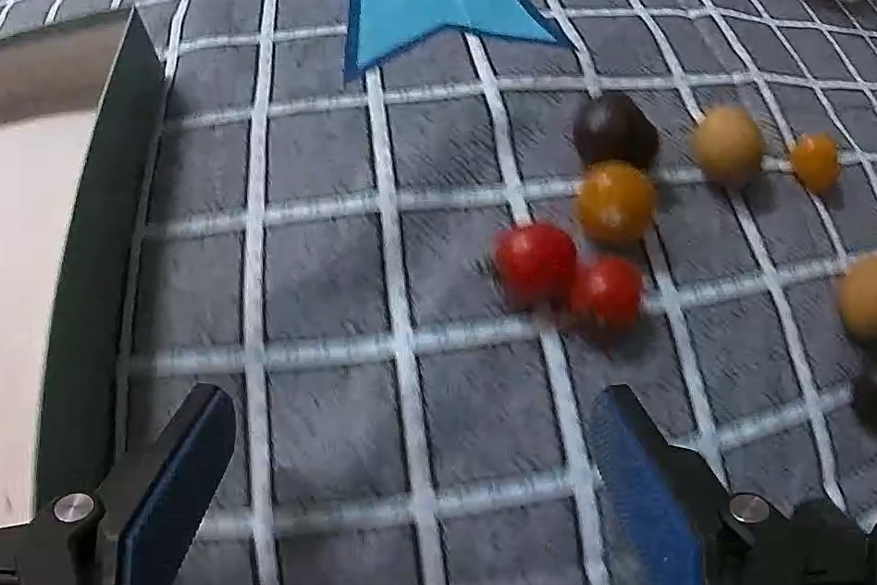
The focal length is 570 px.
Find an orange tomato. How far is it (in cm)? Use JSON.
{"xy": [616, 201], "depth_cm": 14.9}
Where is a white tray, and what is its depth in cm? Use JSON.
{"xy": [129, 127], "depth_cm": 16.1}
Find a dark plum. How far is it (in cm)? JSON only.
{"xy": [614, 131], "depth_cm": 16.2}
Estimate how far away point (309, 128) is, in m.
0.18
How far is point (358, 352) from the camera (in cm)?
14.6
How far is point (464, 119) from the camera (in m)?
0.18
